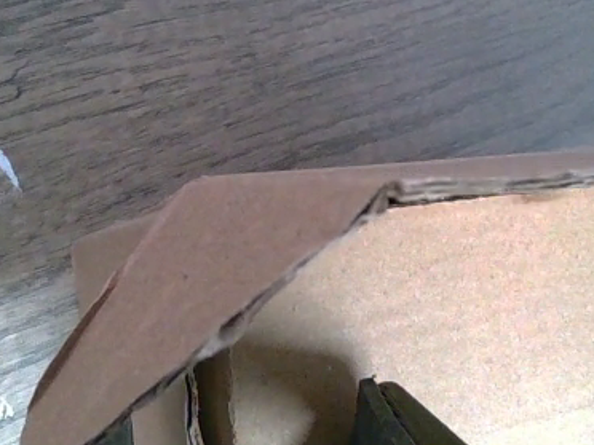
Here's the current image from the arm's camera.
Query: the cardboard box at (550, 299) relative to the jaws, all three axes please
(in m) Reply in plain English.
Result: Expressed in the hand's own frame, the displacement to the cardboard box is 0.054 meters right, 0.008 meters up and 0.020 meters forward.
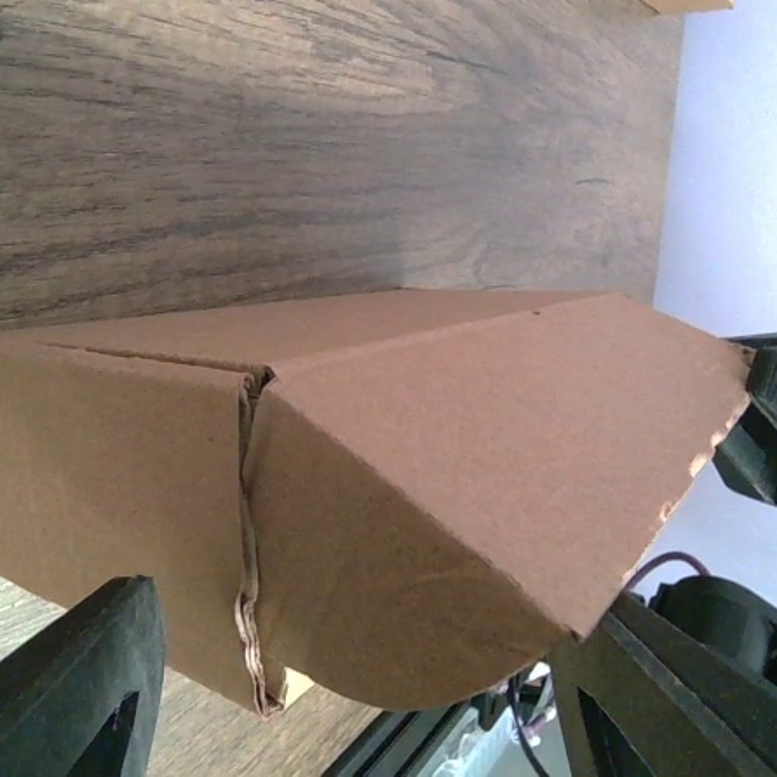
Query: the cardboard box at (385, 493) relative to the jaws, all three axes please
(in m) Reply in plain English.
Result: Expressed in the hand's own frame, the displacement to the cardboard box at (385, 493) is 0.003 meters right, 0.023 meters up and 0.003 meters back.
